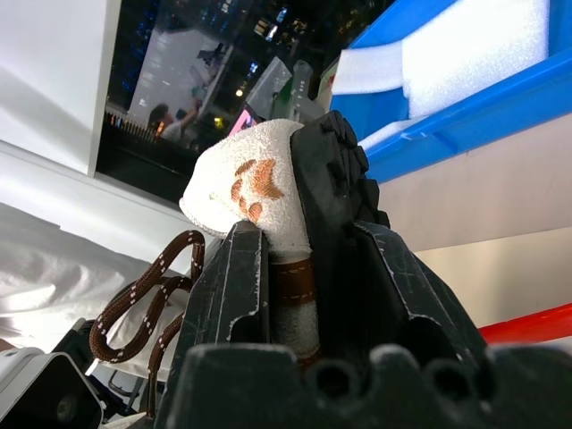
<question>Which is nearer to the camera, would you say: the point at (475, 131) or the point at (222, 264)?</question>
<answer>the point at (222, 264)</answer>
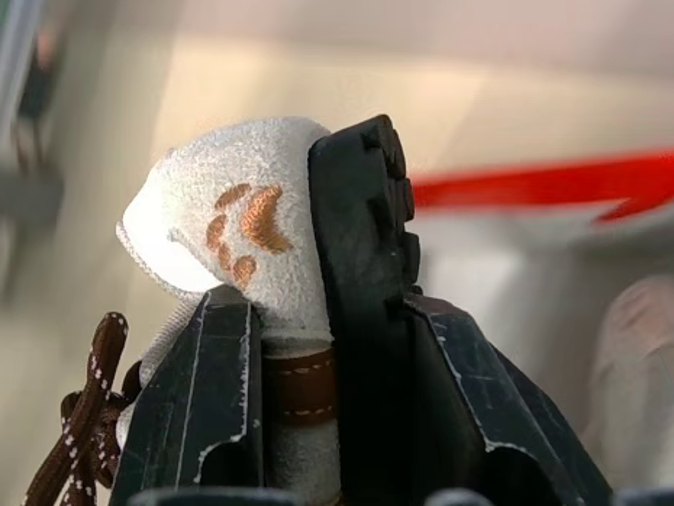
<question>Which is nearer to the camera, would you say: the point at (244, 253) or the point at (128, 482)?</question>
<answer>the point at (128, 482)</answer>
